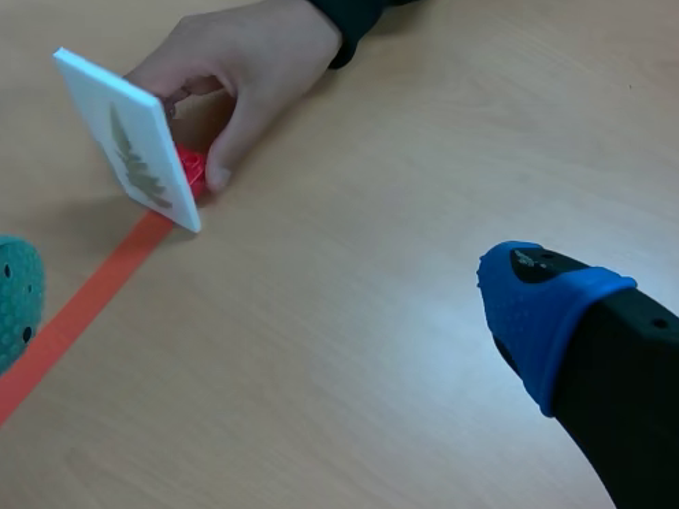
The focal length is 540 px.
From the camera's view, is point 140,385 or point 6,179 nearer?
point 140,385

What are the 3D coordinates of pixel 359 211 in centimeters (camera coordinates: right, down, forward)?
(1.2, -2.8, 34.4)

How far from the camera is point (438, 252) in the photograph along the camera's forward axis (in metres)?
0.336

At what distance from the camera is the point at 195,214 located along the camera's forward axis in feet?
1.028

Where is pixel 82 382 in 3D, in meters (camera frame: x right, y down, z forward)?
(-0.144, 0.072, 0.294)

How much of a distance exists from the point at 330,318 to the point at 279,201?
0.083m

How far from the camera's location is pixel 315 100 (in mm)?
376

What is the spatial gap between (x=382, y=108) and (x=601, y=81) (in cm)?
16.3

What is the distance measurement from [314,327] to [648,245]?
21.7 centimetres

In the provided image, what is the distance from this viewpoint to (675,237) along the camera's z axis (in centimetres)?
34.7

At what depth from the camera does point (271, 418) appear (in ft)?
0.958

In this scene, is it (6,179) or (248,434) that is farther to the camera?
(6,179)

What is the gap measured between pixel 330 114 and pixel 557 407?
30.6 centimetres

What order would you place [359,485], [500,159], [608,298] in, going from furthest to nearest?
[500,159]
[359,485]
[608,298]

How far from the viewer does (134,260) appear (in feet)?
1.061

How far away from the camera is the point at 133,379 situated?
0.971ft

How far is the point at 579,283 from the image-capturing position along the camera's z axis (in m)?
0.087

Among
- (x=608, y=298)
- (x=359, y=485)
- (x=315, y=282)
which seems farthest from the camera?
(x=315, y=282)

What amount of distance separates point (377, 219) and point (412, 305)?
0.060 meters

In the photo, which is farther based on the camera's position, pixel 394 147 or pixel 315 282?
pixel 394 147

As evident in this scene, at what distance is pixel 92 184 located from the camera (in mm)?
342

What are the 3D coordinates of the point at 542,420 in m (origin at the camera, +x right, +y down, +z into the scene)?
(0.111, 0.091, 0.300)

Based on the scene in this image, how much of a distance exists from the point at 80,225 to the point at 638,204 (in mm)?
360
